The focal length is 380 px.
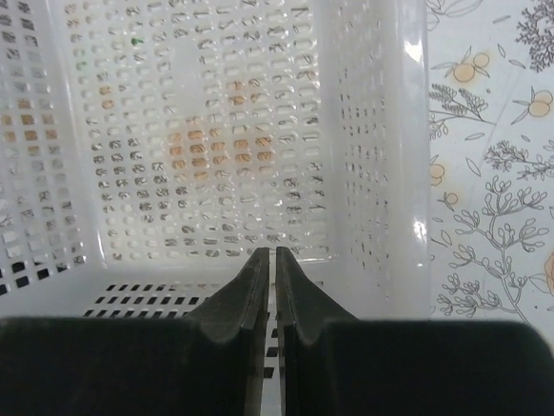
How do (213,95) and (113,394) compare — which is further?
(213,95)

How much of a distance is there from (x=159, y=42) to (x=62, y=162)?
110 millimetres

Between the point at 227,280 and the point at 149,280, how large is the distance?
0.061m

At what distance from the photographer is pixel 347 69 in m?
0.220

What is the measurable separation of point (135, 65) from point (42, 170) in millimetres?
96

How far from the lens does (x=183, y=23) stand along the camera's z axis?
244 millimetres

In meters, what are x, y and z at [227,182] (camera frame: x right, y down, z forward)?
(-0.035, -0.018, 0.260)

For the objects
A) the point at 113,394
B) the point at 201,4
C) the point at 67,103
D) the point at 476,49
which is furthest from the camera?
the point at 67,103

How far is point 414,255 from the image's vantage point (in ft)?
0.636

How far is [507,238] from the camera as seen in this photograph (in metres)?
0.231

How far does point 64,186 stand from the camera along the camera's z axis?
0.267 metres

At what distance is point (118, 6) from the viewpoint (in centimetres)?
25.2

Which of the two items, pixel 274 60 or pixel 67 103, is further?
pixel 67 103

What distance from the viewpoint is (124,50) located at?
0.257 m

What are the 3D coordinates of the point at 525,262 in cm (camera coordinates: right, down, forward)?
(15.5, 3.4, 23.1)

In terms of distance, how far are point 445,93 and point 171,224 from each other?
203 mm

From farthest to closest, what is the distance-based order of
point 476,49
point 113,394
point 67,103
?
point 67,103, point 476,49, point 113,394

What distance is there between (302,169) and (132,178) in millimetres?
127

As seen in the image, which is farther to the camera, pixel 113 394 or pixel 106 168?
pixel 106 168

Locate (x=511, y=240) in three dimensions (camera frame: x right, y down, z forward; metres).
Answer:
(0.146, 0.020, 0.231)

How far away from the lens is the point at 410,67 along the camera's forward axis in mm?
174

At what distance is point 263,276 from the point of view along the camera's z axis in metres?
0.112

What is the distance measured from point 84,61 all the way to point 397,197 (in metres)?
0.235
